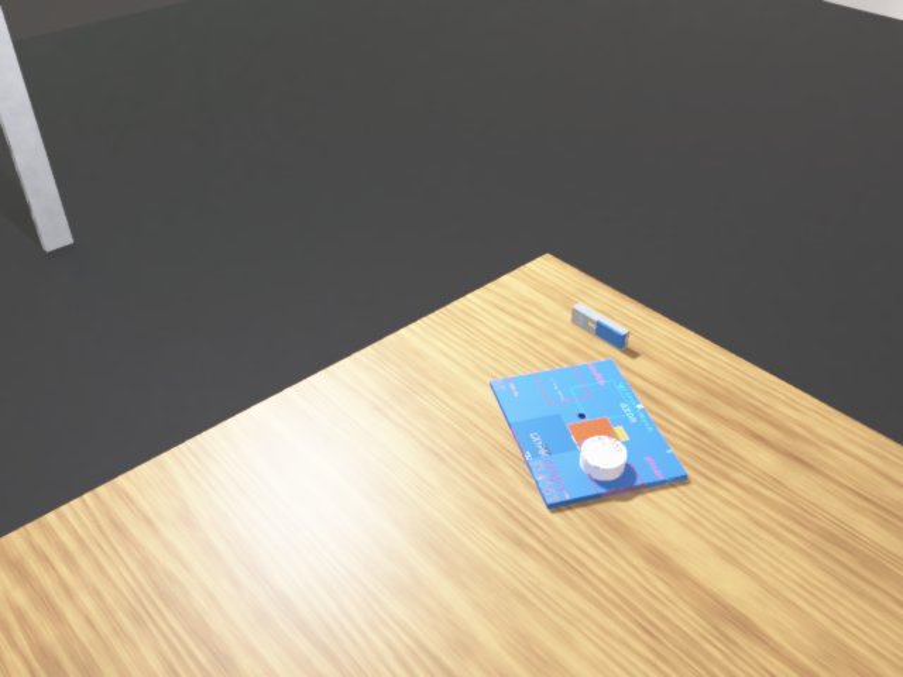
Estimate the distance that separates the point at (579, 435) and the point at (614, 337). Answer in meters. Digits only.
0.182

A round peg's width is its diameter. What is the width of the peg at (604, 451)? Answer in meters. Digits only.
0.049

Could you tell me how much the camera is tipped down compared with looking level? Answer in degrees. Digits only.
38

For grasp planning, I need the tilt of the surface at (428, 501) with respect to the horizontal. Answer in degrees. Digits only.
0

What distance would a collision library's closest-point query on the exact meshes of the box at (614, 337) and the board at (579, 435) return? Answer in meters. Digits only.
0.028

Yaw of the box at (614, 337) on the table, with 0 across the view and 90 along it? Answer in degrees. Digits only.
48

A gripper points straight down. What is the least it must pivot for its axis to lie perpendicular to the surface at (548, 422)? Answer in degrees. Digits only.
0

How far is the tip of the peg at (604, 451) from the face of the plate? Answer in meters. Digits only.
0.019

